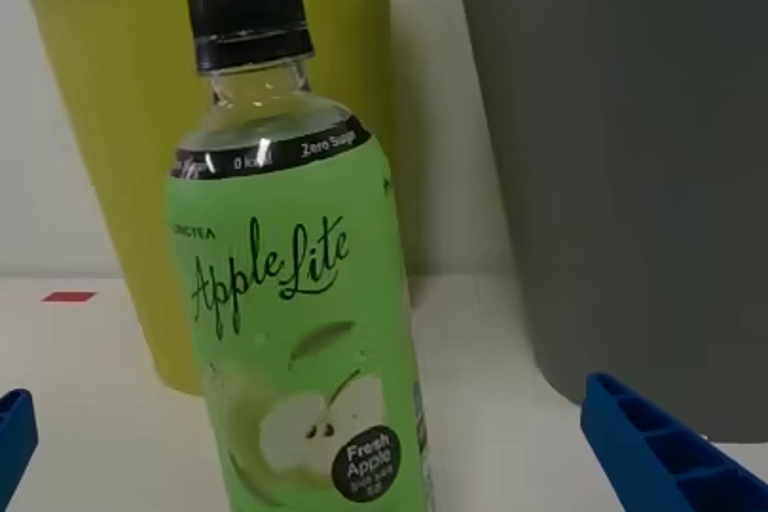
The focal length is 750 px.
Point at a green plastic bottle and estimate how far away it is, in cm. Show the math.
Position in the image: (310, 374)
Edge pixels: (194, 356), (409, 321)
Span in the image = sqrt((409 - 194)^2 + (356 - 321)^2) = 218 px
Real span: about 5.9 cm
Distance from the camera = focal length * real span / span in the image = 750 * 5.9 / 218 = 20.3 cm
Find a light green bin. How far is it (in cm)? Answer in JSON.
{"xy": [116, 129], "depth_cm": 35.7}
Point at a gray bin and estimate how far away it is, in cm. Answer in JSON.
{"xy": [638, 148], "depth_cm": 27.4}
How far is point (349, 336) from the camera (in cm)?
18.6
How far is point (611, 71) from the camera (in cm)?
26.7
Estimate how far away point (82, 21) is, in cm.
33.6
